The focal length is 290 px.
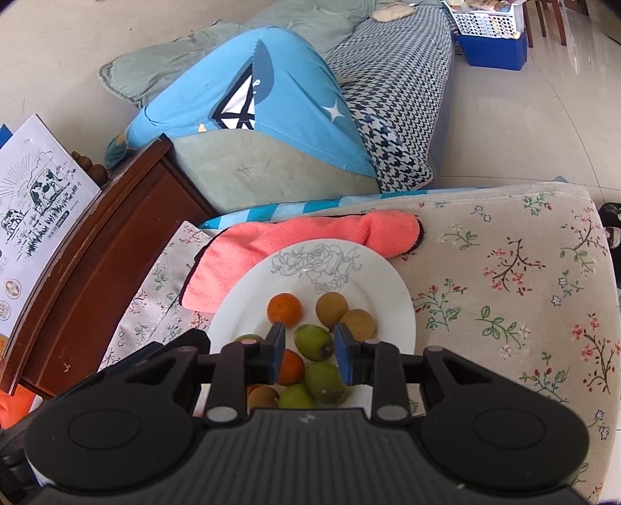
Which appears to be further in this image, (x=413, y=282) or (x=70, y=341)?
(x=70, y=341)

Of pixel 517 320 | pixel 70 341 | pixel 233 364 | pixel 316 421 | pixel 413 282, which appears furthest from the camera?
pixel 70 341

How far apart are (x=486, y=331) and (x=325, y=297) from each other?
13.1 cm

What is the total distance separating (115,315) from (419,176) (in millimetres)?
558

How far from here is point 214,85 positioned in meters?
0.29

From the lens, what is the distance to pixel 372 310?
0.23 metres

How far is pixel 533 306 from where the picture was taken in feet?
0.56

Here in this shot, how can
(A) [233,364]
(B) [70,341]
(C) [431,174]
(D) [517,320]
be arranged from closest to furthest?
1. (A) [233,364]
2. (D) [517,320]
3. (B) [70,341]
4. (C) [431,174]

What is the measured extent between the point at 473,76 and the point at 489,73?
0.10 meters

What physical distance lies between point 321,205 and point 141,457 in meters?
0.36

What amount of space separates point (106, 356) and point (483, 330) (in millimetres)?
474

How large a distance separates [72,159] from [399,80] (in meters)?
0.64

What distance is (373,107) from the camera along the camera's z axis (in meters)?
0.40

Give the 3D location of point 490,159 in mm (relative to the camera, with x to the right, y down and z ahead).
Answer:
(575, -318, 727)

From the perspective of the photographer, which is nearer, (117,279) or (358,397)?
(358,397)

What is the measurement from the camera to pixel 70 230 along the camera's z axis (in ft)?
1.12

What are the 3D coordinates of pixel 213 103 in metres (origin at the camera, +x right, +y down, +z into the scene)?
(-0.118, -0.201, 0.315)

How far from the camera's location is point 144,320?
0.39 meters

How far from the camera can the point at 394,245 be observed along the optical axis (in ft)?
0.84

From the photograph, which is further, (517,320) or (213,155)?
(213,155)

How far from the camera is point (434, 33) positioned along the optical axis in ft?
2.58

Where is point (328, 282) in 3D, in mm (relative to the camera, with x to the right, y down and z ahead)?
(21, 19, 268)

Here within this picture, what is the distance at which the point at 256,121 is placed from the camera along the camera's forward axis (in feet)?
1.04
